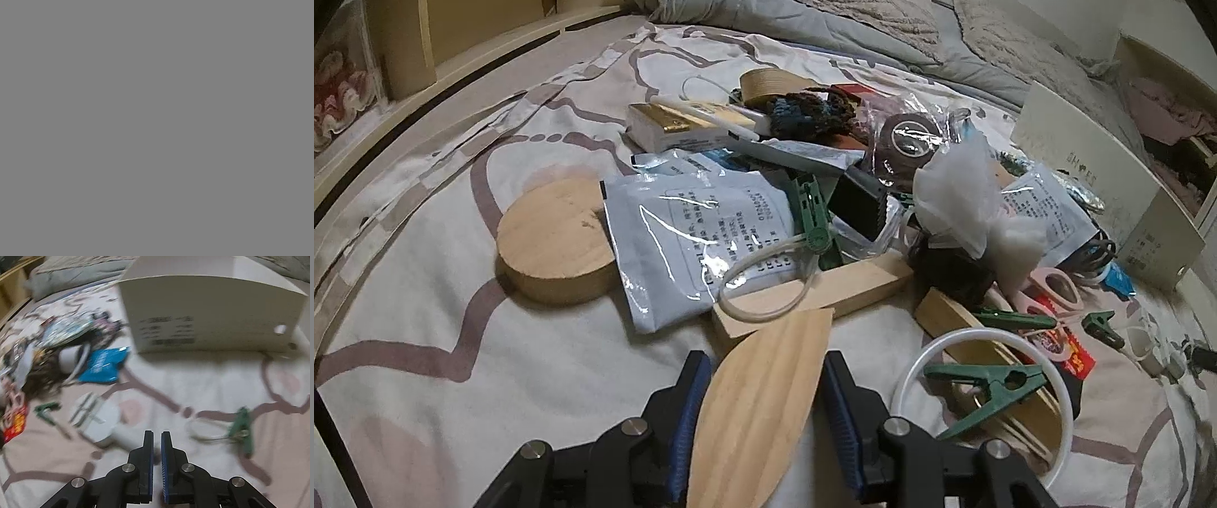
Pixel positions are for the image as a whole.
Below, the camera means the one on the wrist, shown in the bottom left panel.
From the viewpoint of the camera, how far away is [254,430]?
14.8 cm

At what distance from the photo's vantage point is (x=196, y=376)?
0.208m

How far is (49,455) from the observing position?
0.162 m

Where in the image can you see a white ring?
(227, 437)

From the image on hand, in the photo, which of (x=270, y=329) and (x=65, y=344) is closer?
(x=270, y=329)

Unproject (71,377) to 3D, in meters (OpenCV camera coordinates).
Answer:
(-0.127, -0.008, 0.224)

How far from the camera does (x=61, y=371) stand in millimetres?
227

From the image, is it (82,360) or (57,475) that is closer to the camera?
(57,475)

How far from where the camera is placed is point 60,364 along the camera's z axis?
0.725ft

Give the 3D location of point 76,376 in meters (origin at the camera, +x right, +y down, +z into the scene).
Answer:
(-0.124, -0.011, 0.237)

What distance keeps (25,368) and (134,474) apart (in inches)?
10.10

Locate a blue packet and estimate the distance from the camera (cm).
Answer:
(103,366), 22.7 cm

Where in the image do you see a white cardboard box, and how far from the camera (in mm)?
[209,313], 186 mm

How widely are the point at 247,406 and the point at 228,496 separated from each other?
136 millimetres

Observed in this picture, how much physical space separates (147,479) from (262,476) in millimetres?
126

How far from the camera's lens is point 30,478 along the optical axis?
142 mm

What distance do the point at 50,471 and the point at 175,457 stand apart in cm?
16.6

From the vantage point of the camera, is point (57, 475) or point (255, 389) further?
point (255, 389)

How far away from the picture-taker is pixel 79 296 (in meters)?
0.498

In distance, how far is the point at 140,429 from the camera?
174 millimetres
